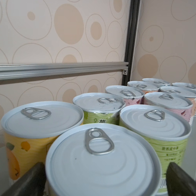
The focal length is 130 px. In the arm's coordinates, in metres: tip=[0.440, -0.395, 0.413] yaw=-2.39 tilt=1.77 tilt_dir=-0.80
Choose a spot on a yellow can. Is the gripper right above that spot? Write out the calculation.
Yellow can: at (103, 170)
Where the gripper would land: (104, 170)
Gap right in the image ≈ -0.002 m
Gap up in the image ≈ -0.013 m
Image right, in the arm's axes = (cos(yaw), sin(yaw)) = (cos(-2.39), sin(-2.39)) = (-0.731, -0.683)
Image up, in the arm's axes = (-sin(yaw), cos(yaw)) = (0.683, -0.731)
Move = gap right × image right + gap up × image up = -0.002 × (-0.731, -0.683) + (-0.013) × (0.683, -0.731) = (-0.007, 0.011) m
Target = tip + move = (0.440, -0.395) + (-0.007, 0.011) = (0.433, -0.384) m
Distance to move = √((-0.007)² + 0.011²) = 0.013 m
Lined up (within 0.02 m)? 0.013 < 0.02, so yes
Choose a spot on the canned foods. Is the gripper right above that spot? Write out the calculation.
Canned foods: at (153, 123)
Where the gripper would land: (104, 170)
Gap right in the image ≈ 0.052 m
Gap up in the image ≈ 0.050 m
Image right, in the arm's axes = (cos(yaw), sin(yaw)) = (cos(-2.39), sin(-2.39)) = (-0.731, -0.683)
Image up, in the arm's axes = (-sin(yaw), cos(yaw)) = (0.683, -0.731)
Move = gap right × image right + gap up × image up = 0.052 × (-0.731, -0.683) + 0.050 × (0.683, -0.731) = (-0.004, -0.072) m
Target = tip + move = (0.440, -0.395) + (-0.004, -0.072) = (0.436, -0.467) m
Distance to move = √((-0.004)² + (-0.072)²) = 0.072 m
Lined up (within 0.02 m)? 0.072 ≥ 0.02, so no
